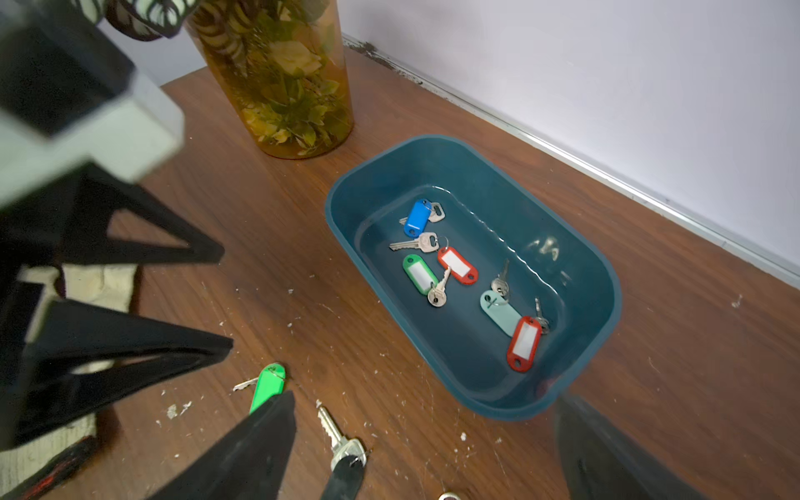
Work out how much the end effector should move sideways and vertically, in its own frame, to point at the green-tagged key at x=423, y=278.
Right: 1.2 centimeters, then down: 6.9 centimeters

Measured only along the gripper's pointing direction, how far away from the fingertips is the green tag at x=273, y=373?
11.3 centimeters

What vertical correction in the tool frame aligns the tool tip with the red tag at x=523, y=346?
Down: 10.2 centimeters

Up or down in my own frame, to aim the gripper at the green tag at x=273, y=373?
Down

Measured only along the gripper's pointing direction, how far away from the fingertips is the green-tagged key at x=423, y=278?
18.9 centimeters

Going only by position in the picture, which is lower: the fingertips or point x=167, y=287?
The fingertips

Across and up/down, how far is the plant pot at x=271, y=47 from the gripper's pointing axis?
Left: 14.7 centimeters, then up: 13.3 centimeters

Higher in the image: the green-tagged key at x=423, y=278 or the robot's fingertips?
The green-tagged key at x=423, y=278

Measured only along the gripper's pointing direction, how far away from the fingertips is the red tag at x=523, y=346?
13.3 centimeters

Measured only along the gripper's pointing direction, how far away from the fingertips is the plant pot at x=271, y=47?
28.3 centimeters

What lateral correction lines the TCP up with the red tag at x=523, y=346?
Right: 10.3 centimeters

